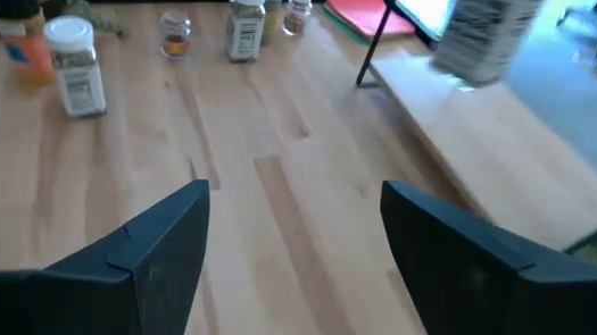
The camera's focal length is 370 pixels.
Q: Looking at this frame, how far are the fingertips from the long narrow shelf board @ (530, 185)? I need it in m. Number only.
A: 0.418
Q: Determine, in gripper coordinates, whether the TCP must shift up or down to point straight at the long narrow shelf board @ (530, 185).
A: down
